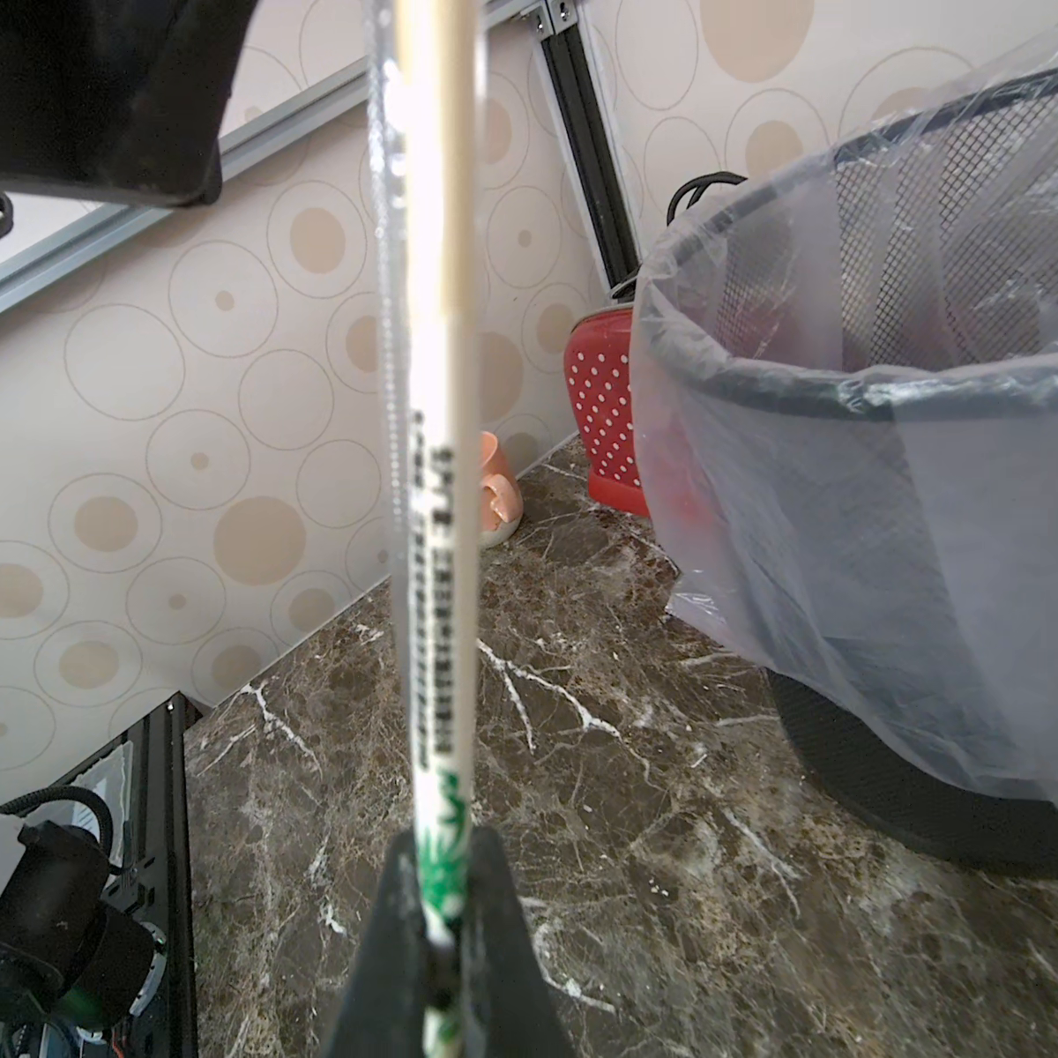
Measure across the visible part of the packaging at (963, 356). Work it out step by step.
Real size ≈ 28.7 cm
Endpoints: (963, 82), (963, 786)
Size in the image = 786 - 82 = 704 px
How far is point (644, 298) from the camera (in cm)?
24.9
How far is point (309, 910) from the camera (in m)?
0.431
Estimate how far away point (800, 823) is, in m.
0.333
